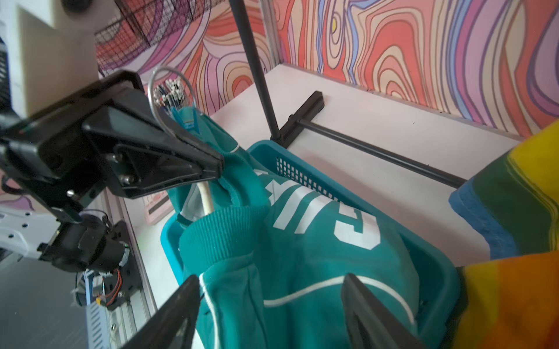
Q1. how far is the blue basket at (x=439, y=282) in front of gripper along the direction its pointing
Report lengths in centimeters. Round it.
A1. 8 centimeters

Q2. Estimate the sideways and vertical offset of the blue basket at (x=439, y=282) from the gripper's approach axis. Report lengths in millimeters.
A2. Right by 185 millimeters, down by 107 millimeters

